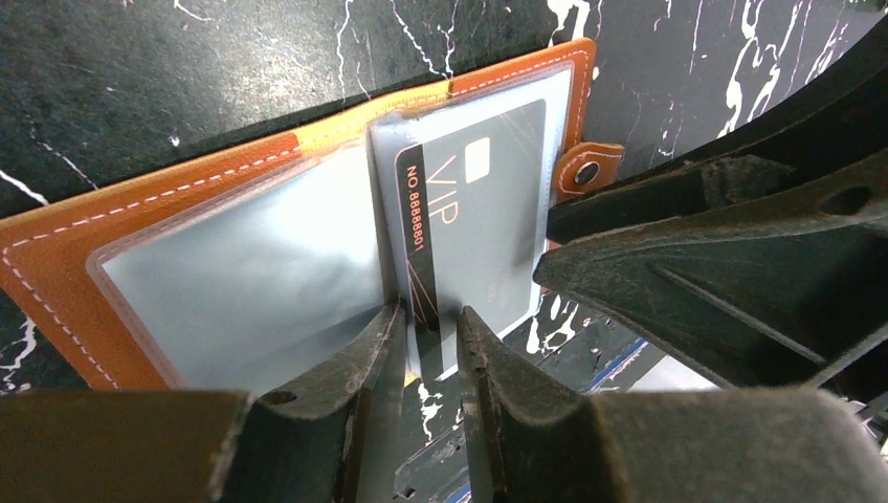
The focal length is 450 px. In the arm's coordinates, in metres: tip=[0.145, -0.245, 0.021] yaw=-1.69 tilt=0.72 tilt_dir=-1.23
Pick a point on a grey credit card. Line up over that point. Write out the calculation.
Grey credit card: at (483, 210)
Spot straight below the gripper: (428, 309)
Offset right in the image ≈ 0.017 m
Offset up in the image ≈ 0.032 m
Image right, in the arm's axes = (cos(yaw), sin(yaw)) = (cos(-1.69), sin(-1.69)) = (-0.119, -0.993)
Image up, in the arm's axes = (-sin(yaw), cos(yaw)) = (0.993, -0.119)
Move = offset right · image right + offset up · image up = 0.017 · (-0.119, -0.993) + 0.032 · (0.993, -0.119) = (0.030, -0.021) m
Goal = tip + move = (0.145, -0.245) + (0.030, -0.021) = (0.175, -0.266) m
Length of the move = √(0.030² + (-0.021)²) = 0.037 m
Lined up before the move (within 0.02 m)? 0.037 ≥ 0.02, so no
